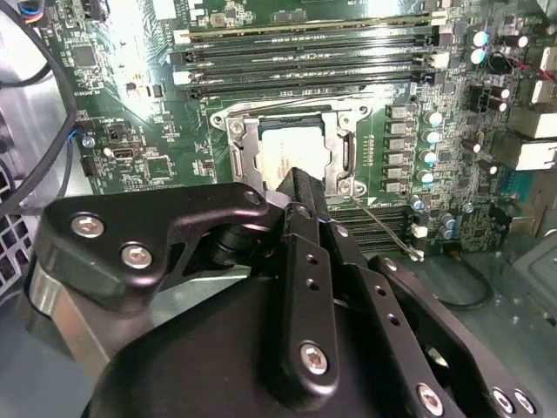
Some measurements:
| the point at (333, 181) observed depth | 24 centimeters |
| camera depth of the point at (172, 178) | 25 centimeters |
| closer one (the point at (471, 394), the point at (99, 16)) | the point at (471, 394) |
